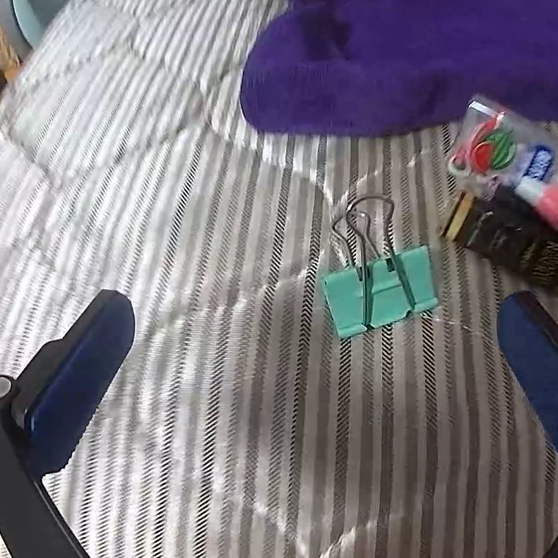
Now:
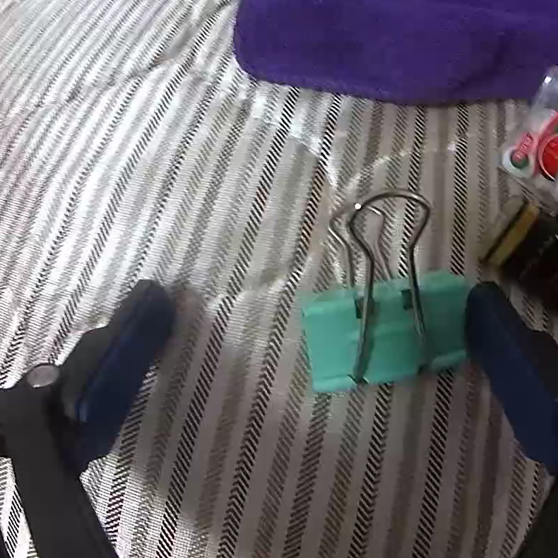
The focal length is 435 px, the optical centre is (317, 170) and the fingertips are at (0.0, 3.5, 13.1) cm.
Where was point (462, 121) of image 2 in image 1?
[417, 142]
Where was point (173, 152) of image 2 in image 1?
[211, 193]
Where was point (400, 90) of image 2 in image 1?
[366, 128]
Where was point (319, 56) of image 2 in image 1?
[306, 111]
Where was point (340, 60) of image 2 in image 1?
[321, 112]
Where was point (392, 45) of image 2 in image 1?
[358, 97]
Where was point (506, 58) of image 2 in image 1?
[438, 96]
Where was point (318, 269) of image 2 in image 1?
[329, 259]
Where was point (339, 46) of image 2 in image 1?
[319, 102]
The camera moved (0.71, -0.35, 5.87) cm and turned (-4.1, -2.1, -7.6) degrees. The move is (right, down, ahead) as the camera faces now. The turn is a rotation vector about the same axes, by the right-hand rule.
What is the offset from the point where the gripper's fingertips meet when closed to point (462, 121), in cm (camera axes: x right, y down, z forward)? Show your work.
Match in image 1: (417, 142)
Lens distortion: too large to triangulate
Depth: about 15.3 cm
Right of the camera: about 5.3 cm
Down from the camera: about -1.8 cm
Offset = (right, down, depth) - fingertips = (5.3, -1.8, 15.3) - (0.0, 3.5, 13.1) = (5.3, -5.3, 2.2) cm
Between the fingers? no
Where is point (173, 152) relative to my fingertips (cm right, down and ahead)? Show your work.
Match in image 1: (211, 193)
Lens distortion: small
With the camera's turn undone = (211, 193) rotated by (4.1, 2.1, 7.6) degrees = (228, 149)
Disparity in x = 228 - 173 = 55 px
Pixels from centre = 228 - 317 = -89 px
Depth = (focal length * move right - pixels from centre * move ahead) / disparity = (435 * 0.71 - (-89) * 5.87) / 55 = (308.85 - (-522.43)) / 55 = 831.28 / 55 = 15.1 cm
Right of the camera: about -5.2 cm
Down from the camera: about -0.7 cm
Offset = (right, down, depth) - fingertips = (-5.2, -0.7, 15.1) - (0.0, 3.5, 13.1) = (-5.2, -4.2, 2.0) cm
Between the fingers? no
